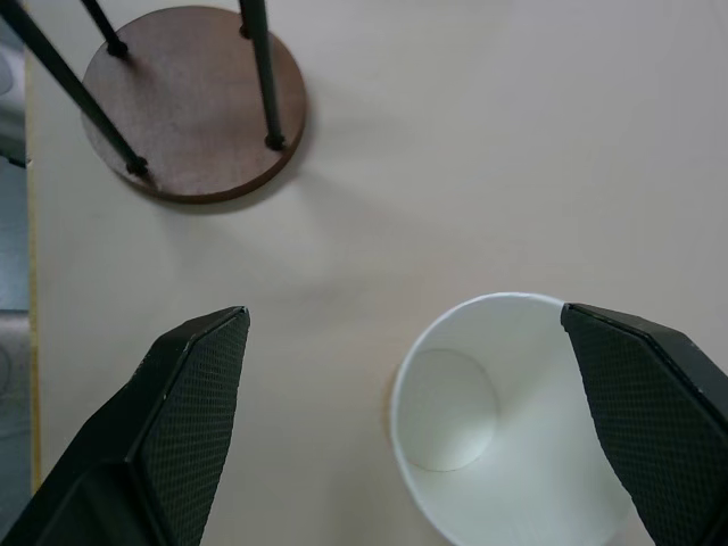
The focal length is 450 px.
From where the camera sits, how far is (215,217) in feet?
0.697

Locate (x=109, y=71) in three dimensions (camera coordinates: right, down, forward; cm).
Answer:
(-11.9, -9.6, 21.4)

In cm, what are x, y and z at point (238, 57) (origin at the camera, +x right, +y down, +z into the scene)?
(-6.0, -10.7, 22.4)

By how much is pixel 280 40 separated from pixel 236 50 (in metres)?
0.023

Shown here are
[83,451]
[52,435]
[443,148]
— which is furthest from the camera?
[443,148]

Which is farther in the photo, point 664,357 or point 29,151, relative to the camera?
point 29,151

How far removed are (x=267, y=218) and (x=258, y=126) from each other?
0.045 metres

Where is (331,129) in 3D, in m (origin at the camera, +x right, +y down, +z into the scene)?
(-0.014, -0.073, 0.230)

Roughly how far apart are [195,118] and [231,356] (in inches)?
6.32

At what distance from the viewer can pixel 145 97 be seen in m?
0.213

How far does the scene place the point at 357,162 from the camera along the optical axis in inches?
8.95

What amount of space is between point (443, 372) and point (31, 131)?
0.729 ft

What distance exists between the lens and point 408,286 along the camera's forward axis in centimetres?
21.5

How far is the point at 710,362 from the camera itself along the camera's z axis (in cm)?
6.9

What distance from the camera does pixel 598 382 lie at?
0.088m

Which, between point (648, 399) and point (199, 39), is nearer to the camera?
point (648, 399)

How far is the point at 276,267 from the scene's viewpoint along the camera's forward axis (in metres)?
0.210

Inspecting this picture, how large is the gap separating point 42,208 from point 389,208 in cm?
15.9

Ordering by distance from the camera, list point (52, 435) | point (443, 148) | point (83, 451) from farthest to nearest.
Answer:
point (443, 148) → point (52, 435) → point (83, 451)

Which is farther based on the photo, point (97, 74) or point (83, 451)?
point (97, 74)

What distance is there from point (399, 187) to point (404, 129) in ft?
0.108

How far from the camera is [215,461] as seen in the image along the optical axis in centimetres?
8.0

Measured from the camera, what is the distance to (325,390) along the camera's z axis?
0.198 metres
